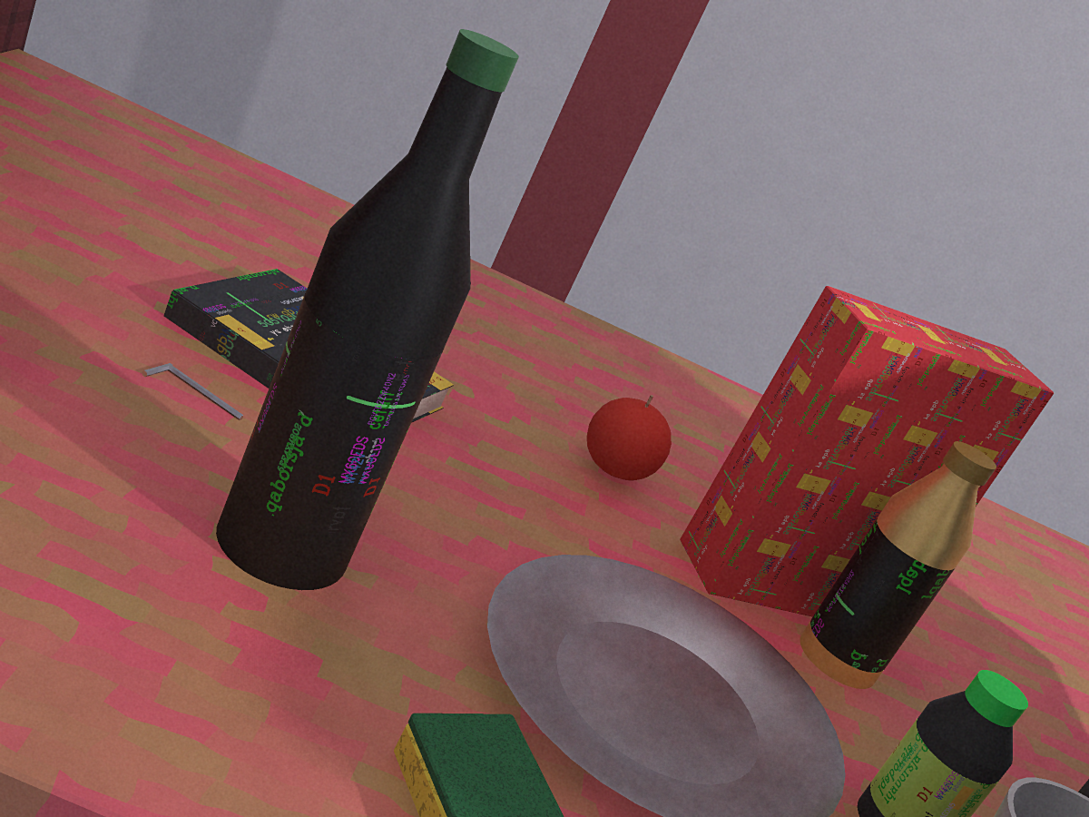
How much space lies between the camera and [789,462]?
2.658 ft

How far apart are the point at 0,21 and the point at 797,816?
3.244ft

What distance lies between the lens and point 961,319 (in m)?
3.060

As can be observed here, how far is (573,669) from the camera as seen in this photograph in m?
0.706

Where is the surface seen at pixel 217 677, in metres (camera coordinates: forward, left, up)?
(0.587, 0.155, -0.128)

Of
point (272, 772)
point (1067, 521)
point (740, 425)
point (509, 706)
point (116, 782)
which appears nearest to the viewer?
point (116, 782)

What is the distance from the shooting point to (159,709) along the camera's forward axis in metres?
0.554

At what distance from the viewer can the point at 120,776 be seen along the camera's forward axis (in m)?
0.514

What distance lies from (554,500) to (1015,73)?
237.9cm

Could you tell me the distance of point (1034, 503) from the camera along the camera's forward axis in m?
3.203

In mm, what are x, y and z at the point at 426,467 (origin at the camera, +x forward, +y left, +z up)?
(842, 80, -40)

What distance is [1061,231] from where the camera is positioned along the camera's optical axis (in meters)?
2.944

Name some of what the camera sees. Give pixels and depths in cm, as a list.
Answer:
- box (849, 446): 81.5 cm
- bottle (897, 570): 79.3 cm

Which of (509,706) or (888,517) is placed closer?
(509,706)

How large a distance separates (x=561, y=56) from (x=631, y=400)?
7.278 ft

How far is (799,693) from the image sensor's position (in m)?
0.765

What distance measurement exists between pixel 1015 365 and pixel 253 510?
0.523 metres

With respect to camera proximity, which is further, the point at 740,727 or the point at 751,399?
the point at 751,399
